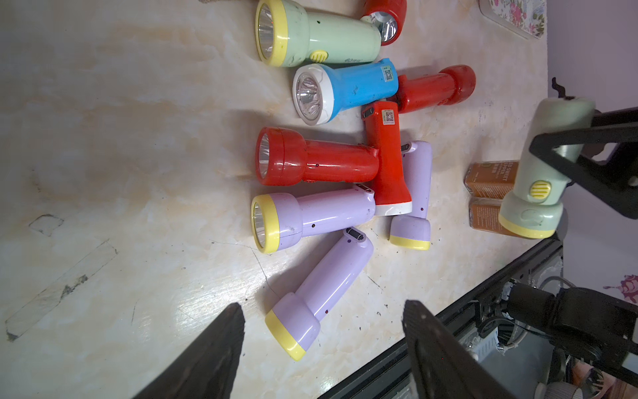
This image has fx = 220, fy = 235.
1. Trimming the image from the top edge downward, which of the red flashlight at (446, 87) or the lilac flashlight at (410, 226) stays visible longer?
The lilac flashlight.
2. Would you disagree or agree with calling it a mistake to say the red flashlight at (446, 87) is left of the gripper from the camera's view?
Agree.
3. With y growing downward, would a filter keeping objects whose y is smaller than the y of the red flashlight at (446, 87) keep the lilac flashlight at (410, 226)?
No.
